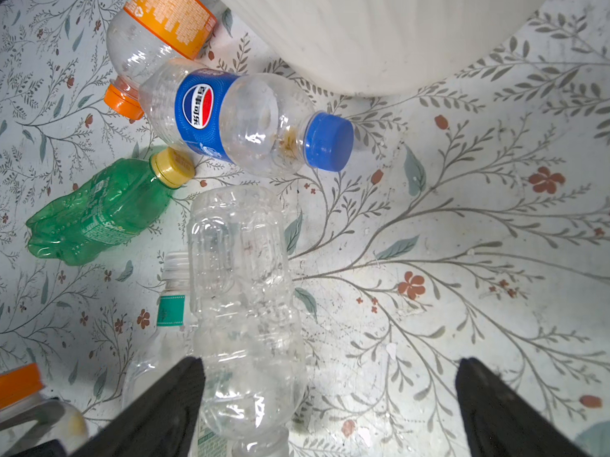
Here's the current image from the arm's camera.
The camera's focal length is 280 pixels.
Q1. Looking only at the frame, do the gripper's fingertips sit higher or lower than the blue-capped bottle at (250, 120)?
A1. The gripper's fingertips are lower in the frame.

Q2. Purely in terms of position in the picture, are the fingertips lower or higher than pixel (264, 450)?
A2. In the picture, the fingertips appear higher than pixel (264, 450).

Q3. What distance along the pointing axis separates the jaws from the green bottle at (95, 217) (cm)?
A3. That'd be 14cm.

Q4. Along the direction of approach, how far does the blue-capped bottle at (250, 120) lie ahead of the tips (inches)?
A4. 4in in the pointing direction.

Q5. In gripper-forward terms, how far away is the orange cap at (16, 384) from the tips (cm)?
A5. Approx. 6cm.

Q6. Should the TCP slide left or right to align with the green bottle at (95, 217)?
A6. Should be left.

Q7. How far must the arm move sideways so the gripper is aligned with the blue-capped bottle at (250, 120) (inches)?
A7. Something like 2in left.

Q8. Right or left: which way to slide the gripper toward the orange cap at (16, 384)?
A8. Looks like left.

